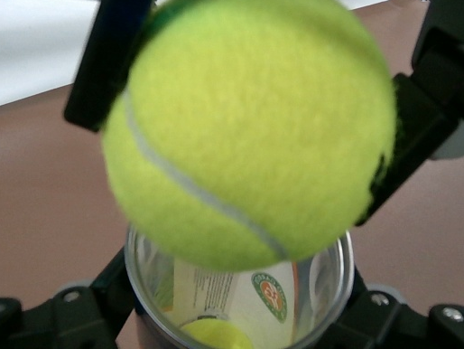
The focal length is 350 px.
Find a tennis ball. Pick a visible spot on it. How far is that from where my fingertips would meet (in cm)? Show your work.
Where the fingertips would meet: pixel (236, 268), depth ≈ 16.4 cm
Tennis ball: pixel (250, 125), depth ≈ 7.8 cm
Forward = object depth - fingertip depth = 7.8 - 16.4 = -8.6 cm
Right of the fingertips ≈ 0.9 cm
Down from the fingertips ≈ -6.5 cm
Distance = sqrt(forward^2 + right^2 + down^2) = sqrt((-8.6)^2 + 0.9^2 + (-6.5)^2) = 10.8 cm
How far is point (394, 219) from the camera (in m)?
0.40
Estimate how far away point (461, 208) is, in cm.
43.3
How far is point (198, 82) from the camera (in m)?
0.08
